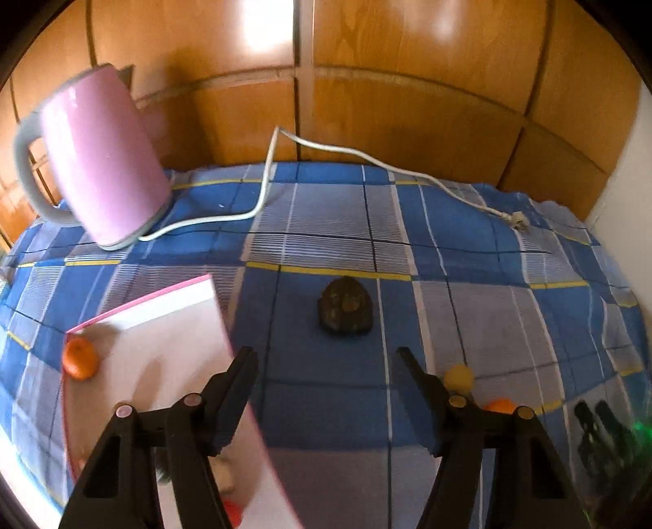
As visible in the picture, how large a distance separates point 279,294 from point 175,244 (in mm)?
150

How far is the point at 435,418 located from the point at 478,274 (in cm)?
25.0

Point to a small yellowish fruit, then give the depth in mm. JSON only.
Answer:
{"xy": [460, 376], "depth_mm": 169}

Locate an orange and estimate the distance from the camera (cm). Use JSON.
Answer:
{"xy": [501, 406], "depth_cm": 14.0}

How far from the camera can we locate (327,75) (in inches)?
10.49

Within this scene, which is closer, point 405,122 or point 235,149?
point 405,122

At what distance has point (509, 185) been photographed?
380mm

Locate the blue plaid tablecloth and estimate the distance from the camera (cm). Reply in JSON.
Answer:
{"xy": [468, 252], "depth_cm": 27.5}

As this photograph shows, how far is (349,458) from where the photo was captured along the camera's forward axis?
147mm

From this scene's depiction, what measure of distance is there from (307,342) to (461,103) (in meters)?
0.411

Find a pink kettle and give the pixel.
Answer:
(95,163)

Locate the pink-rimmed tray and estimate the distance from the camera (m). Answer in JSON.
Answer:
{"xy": [163, 322], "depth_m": 0.194}

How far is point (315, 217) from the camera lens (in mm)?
292

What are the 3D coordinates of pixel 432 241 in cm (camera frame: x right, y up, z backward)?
(13.2, 5.1, -28.1)

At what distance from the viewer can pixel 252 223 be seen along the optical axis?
0.280 m

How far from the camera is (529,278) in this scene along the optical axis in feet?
0.829

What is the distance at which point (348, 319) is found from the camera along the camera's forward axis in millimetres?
192

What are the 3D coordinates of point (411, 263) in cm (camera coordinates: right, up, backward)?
(9.4, 2.2, -25.8)

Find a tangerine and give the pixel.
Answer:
(80, 359)

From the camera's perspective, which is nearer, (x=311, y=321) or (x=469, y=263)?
(x=311, y=321)

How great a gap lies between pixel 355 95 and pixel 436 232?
233mm

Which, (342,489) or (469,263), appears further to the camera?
(469,263)

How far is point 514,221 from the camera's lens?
11.77 inches
